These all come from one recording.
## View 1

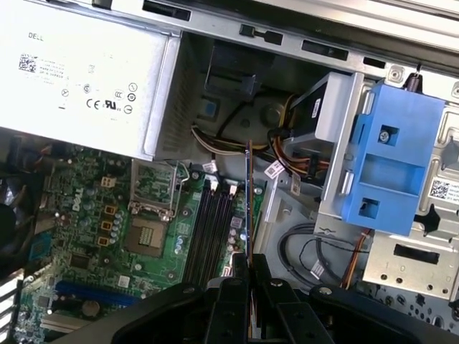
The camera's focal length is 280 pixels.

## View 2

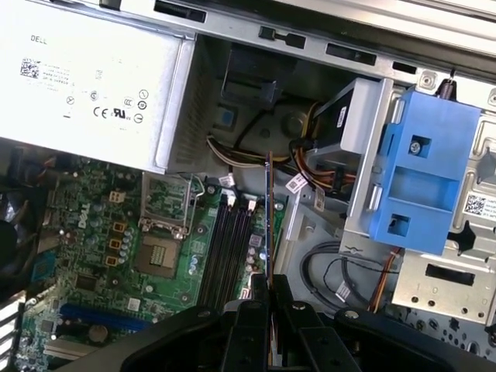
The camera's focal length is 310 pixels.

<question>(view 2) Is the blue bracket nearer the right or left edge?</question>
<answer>right</answer>
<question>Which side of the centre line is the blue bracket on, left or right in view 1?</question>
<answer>right</answer>
